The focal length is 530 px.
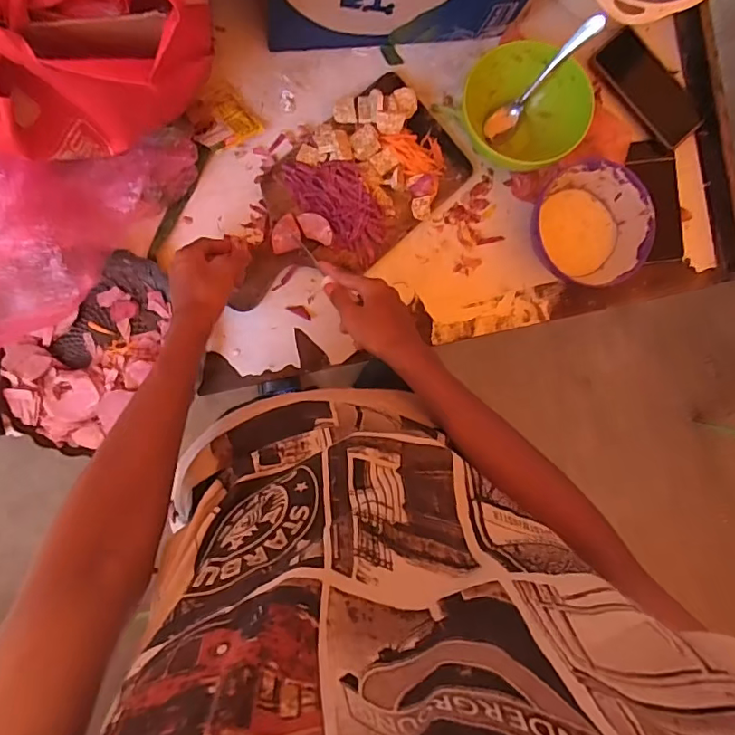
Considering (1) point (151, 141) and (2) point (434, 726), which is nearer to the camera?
(2) point (434, 726)

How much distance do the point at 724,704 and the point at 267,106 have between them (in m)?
0.68

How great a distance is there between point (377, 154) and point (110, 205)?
0.31 m

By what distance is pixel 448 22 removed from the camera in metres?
0.63

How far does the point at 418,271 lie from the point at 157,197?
0.32 metres

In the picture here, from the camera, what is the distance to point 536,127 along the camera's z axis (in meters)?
0.68

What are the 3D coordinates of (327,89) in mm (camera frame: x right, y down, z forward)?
(-50, -348, 657)

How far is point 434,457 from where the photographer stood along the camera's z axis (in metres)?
0.39

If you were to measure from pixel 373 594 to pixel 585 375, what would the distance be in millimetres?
1384

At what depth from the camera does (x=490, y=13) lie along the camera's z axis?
0.64 metres

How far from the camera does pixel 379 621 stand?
0.25 meters

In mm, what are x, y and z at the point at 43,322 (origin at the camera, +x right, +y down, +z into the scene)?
(-331, -46, 538)

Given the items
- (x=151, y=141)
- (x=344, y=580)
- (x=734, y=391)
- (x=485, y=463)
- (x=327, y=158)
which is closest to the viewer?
(x=344, y=580)

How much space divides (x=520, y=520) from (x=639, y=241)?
1.493 feet

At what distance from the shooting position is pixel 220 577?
274mm

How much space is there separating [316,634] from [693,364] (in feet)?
5.83

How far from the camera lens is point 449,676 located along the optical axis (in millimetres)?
197

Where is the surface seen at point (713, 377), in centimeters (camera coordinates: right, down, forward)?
(106.4, 3.2, 161.8)

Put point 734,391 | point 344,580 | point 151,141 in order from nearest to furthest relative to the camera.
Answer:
point 344,580 → point 151,141 → point 734,391

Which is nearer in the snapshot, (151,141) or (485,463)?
(485,463)

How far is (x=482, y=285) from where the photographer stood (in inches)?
27.07

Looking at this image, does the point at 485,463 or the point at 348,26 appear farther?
the point at 348,26

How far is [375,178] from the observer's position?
2.113 ft
